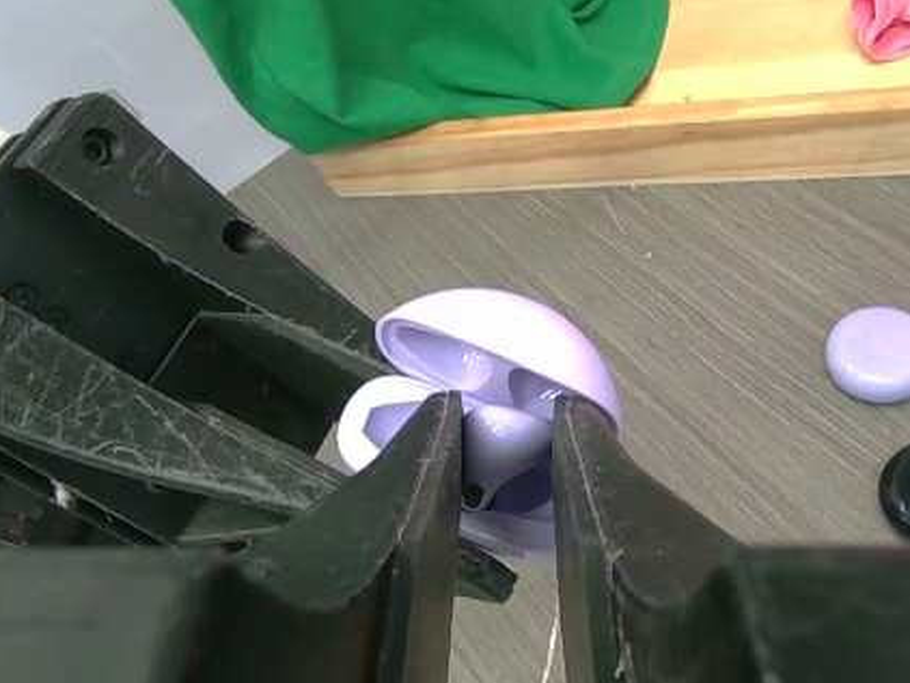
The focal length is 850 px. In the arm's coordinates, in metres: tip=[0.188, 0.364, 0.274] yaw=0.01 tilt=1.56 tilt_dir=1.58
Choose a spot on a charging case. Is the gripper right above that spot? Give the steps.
Charging case: pixel (490, 345)
Going straight down, the gripper lands at: (515, 431)
Error right in the image ≈ 0.000 m
Error up in the image ≈ 0.007 m
Image right, in the arm's axes = (cos(yaw), sin(yaw)) = (cos(0.01), sin(0.01)) = (1.000, 0.010)
Image up, in the arm's axes = (-sin(yaw), cos(yaw)) = (-0.010, 1.000)
Move = error right × image right + error up × image up = 0.000 × (1.000, 0.010) + 0.007 × (-0.010, 1.000) = (0.000, 0.007) m
New position = tip + move = (0.188, 0.364) + (0.000, 0.007) = (0.188, 0.371) m
Distance to move = √(0.000² + 0.007²) = 0.007 m
Lined up (within 0.02 m)? 0.007 < 0.02, so yes
